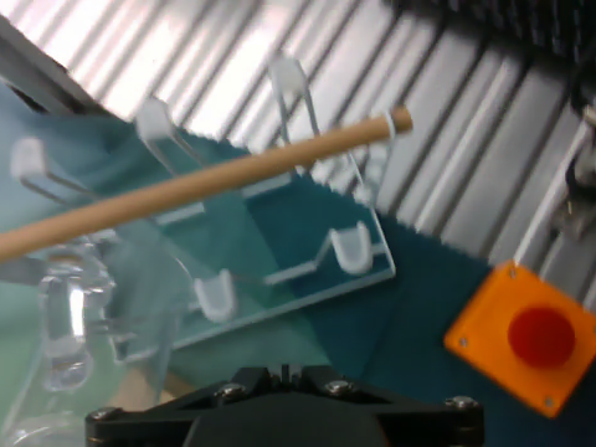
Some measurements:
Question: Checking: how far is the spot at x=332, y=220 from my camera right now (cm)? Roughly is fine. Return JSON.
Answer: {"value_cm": 46}

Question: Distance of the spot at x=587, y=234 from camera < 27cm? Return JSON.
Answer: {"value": false}

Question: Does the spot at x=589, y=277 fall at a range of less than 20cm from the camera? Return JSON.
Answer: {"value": false}

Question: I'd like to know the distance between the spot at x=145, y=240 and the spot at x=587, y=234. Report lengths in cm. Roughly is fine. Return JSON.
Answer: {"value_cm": 36}

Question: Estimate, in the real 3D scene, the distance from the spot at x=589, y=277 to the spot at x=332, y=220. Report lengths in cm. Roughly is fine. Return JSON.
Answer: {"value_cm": 20}

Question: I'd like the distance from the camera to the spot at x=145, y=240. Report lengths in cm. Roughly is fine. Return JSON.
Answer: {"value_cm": 47}

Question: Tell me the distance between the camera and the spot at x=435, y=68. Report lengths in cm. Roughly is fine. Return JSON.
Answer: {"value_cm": 48}

